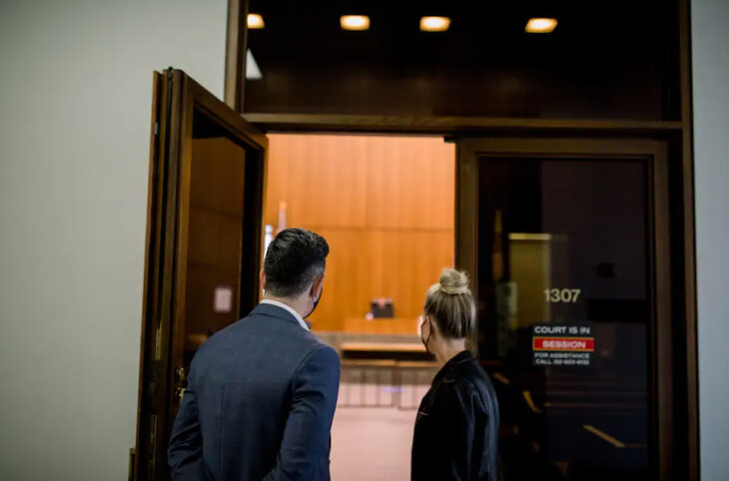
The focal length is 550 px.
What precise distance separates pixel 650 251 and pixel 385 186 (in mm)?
5703

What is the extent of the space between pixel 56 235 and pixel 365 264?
19.0ft

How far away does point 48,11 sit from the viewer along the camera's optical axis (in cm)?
271

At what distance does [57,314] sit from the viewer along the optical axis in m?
2.56

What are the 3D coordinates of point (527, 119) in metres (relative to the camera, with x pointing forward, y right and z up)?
(2.65, 0.79, 0.59)

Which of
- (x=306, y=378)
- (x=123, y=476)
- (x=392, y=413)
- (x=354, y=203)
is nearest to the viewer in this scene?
(x=306, y=378)

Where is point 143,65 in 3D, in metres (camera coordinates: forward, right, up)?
(2.66, -1.07, 0.85)

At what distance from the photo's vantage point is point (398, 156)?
26.5 ft

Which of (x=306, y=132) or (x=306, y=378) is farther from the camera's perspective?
(x=306, y=132)

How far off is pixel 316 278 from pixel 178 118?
0.87 m

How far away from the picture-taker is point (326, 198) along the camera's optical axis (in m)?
8.21

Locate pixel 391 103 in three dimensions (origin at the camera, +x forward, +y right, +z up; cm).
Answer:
(277, 14, 69)

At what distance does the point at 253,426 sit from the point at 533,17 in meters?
2.47

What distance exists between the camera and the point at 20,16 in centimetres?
270

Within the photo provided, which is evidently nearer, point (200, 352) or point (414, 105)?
point (200, 352)

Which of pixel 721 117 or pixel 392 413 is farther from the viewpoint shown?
pixel 392 413

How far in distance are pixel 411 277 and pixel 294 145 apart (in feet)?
8.66

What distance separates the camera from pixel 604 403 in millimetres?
2658

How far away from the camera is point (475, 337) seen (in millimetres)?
2635

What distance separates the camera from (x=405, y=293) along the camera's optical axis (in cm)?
809

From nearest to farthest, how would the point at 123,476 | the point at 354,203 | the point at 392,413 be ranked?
the point at 123,476 < the point at 392,413 < the point at 354,203

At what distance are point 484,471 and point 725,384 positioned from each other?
5.36ft

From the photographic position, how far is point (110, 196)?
8.45 feet
